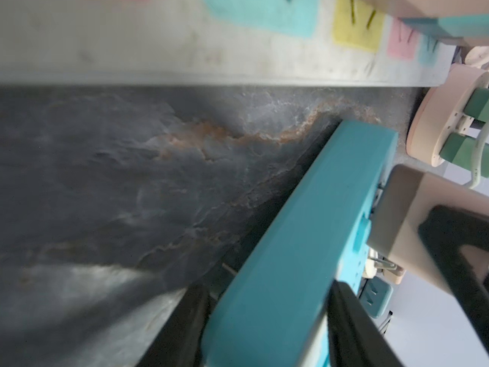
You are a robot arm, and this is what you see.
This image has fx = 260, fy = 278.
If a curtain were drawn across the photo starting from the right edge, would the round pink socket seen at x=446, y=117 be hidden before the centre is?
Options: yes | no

yes

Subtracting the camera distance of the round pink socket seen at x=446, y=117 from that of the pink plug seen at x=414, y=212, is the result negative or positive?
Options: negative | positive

negative

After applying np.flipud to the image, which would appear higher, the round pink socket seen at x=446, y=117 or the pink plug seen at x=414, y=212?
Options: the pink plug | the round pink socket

the pink plug

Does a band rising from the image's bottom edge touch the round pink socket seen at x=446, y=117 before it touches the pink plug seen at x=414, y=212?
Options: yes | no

no

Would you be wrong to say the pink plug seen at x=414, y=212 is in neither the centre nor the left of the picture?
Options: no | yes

no

